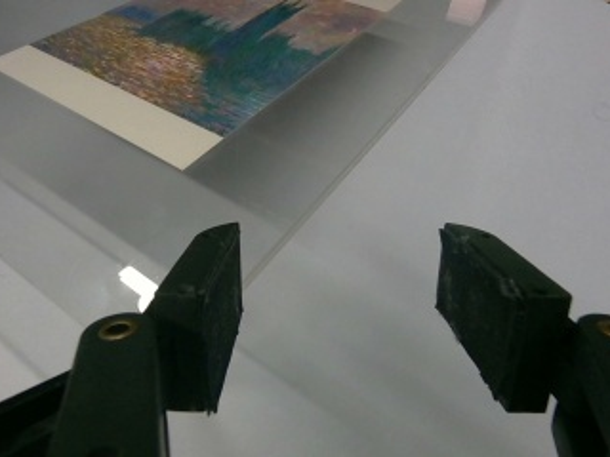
> Does the point at <223, 23> appear closer to the camera than the point at <210, 402> in this picture?
No
> I need to know which of the point at <180, 113> and the point at <288, 174> is farther from the camera.
The point at <288, 174>
> Along the camera's optical axis, how much farther is the point at <342, 86> than the point at <149, 267>, in inches?
2.0 inches
